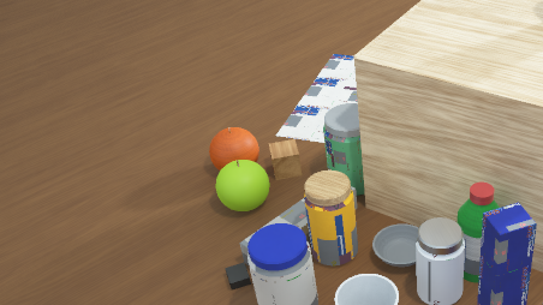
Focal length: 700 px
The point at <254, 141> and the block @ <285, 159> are 0.061 m apart.
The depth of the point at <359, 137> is 1.015 m.
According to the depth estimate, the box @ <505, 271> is 0.747 m from the camera.
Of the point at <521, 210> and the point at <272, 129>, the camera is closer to the point at <521, 210>.
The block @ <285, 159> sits 1.119 m from the camera.
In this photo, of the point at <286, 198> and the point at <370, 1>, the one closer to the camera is the point at <286, 198>.
